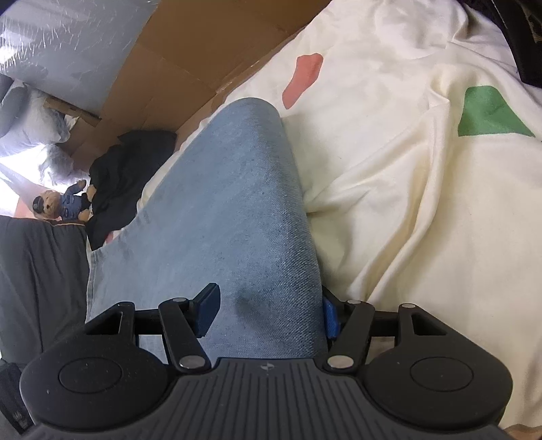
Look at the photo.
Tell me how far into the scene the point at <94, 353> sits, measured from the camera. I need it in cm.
5 centimeters
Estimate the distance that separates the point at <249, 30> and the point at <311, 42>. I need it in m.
0.16 meters
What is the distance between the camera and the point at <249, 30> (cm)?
32 centimeters
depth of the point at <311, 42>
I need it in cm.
24 centimeters
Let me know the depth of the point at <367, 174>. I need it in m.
0.15 meters
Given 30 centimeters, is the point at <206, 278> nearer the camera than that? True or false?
True
